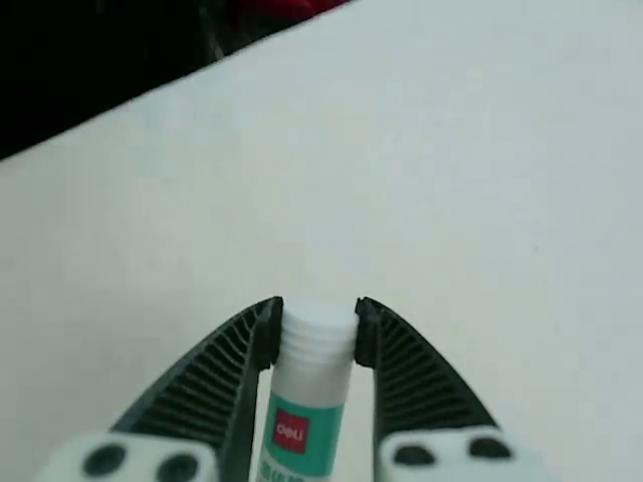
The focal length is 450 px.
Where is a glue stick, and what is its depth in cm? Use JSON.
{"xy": [306, 402], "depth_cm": 12.8}
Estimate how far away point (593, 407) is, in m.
0.291
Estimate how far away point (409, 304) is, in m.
0.312
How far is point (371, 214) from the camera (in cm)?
33.2
